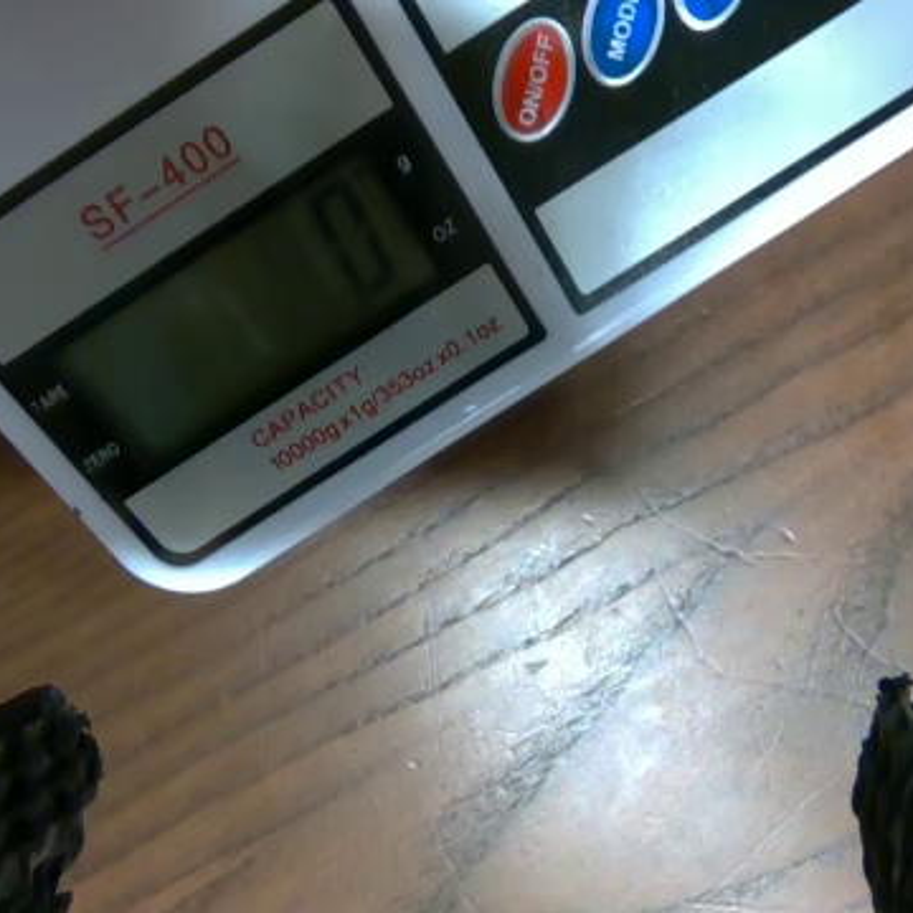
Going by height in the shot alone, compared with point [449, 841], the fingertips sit higher.
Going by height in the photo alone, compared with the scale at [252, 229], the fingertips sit lower.
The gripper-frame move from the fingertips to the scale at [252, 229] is 3.1 cm left, 5.1 cm up and 4.4 cm forward.
